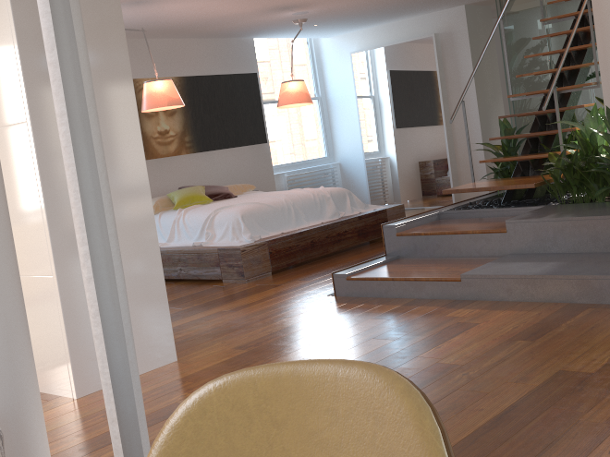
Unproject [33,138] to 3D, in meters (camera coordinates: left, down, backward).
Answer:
(1.25, -0.42, -3.86)

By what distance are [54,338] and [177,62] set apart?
5.49 metres

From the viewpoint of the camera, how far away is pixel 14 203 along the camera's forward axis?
4077mm

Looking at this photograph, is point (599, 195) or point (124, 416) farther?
point (599, 195)

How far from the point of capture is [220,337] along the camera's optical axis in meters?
4.80

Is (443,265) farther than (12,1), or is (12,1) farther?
(443,265)

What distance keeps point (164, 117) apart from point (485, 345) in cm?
583

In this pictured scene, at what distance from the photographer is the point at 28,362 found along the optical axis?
2.68 meters

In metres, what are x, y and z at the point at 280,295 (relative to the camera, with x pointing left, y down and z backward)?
(0.17, 0.47, -5.79)

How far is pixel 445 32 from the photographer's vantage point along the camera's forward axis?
9603mm

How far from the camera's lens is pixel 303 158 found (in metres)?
10.7

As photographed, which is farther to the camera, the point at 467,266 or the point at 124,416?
the point at 467,266

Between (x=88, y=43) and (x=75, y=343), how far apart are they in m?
1.46

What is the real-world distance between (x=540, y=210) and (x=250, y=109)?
5039 millimetres

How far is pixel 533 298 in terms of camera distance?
4466 millimetres

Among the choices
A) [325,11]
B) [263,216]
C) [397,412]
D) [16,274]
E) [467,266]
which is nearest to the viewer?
[397,412]

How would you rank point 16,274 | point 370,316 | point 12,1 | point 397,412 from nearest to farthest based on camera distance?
point 397,412 → point 16,274 → point 12,1 → point 370,316

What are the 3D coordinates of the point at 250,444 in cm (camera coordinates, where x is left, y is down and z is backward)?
(8, 31, -121)

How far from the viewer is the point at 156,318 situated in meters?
4.33

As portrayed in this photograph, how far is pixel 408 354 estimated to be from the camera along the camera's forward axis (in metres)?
3.84

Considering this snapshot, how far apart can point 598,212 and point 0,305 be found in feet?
11.7

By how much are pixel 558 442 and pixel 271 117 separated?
8.11 meters

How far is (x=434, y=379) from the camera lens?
11.2 feet
